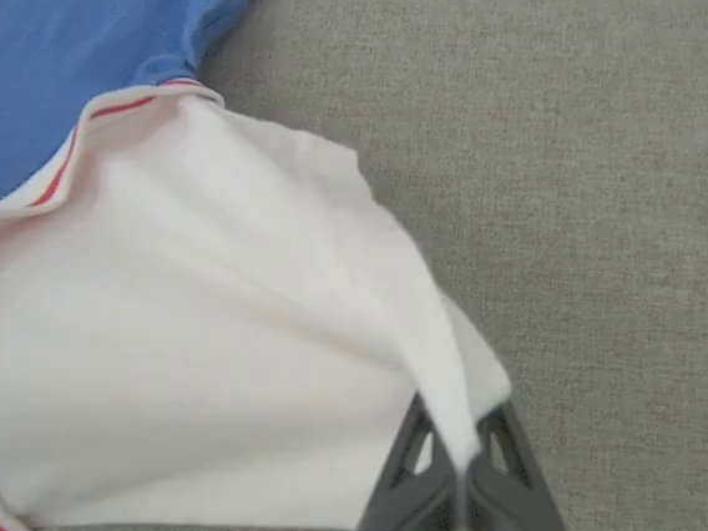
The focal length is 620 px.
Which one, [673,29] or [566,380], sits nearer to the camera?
[566,380]

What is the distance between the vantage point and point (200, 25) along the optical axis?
26.2cm

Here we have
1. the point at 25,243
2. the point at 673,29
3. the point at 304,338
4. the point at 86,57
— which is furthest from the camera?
the point at 86,57

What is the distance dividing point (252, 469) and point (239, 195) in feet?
0.201

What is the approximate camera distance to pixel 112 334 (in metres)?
0.142

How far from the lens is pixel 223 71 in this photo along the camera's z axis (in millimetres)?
261

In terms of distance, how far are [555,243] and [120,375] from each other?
0.436 feet

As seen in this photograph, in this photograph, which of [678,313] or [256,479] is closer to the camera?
[256,479]

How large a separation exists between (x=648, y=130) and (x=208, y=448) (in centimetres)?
17.9

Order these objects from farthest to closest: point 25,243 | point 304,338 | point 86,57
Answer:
point 86,57, point 25,243, point 304,338

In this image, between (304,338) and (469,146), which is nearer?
(304,338)

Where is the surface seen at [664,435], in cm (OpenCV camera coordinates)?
(8.9, 4.9, 16.4)

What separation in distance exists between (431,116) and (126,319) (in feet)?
0.444

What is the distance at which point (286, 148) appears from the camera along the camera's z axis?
6.31 inches

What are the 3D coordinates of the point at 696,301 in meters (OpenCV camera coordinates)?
(0.107, 0.011, 0.179)

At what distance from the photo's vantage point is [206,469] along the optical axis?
0.136 m

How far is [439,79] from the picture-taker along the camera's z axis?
0.786ft

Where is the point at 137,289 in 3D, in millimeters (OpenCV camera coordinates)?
(-47, 6, 147)

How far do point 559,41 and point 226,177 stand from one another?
154 millimetres

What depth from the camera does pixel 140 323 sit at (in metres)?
0.142

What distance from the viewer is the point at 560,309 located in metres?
0.187

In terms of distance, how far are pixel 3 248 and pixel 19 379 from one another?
0.037 m

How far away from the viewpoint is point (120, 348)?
13.9 centimetres
